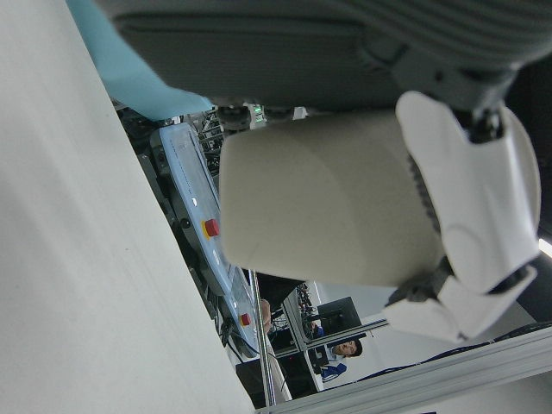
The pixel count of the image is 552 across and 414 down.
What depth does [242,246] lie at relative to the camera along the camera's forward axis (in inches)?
4.98

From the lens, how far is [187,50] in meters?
0.082

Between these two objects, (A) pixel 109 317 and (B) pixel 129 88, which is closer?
(A) pixel 109 317

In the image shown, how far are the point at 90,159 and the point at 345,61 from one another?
14.06 inches

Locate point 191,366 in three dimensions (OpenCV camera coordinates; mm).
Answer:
(-102, 191, 473)

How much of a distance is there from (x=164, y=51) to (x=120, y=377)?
31.2 cm

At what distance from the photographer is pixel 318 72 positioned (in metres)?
0.086

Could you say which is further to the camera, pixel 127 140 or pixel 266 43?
pixel 127 140

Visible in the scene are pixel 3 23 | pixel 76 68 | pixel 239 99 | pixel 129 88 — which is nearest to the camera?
pixel 239 99

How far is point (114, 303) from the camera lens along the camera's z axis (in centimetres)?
34.7

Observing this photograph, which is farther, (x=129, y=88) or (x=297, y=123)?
(x=129, y=88)

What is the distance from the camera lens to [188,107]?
64.1cm

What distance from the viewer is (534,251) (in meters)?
0.084

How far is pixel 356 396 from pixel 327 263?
24.70 inches

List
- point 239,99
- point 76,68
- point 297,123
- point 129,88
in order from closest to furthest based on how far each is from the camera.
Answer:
point 239,99 < point 297,123 < point 76,68 < point 129,88

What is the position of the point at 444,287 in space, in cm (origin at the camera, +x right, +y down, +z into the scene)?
(4.0, 2.0, 9.6)

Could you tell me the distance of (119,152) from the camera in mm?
452

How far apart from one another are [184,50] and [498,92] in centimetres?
6.0

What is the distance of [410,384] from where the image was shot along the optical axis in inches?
25.57

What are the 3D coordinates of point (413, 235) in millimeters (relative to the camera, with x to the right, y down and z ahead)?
(37, 8, 108)

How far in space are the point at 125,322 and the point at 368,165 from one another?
1.033 ft

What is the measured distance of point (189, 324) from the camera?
1.664 ft

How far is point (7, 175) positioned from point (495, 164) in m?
0.290
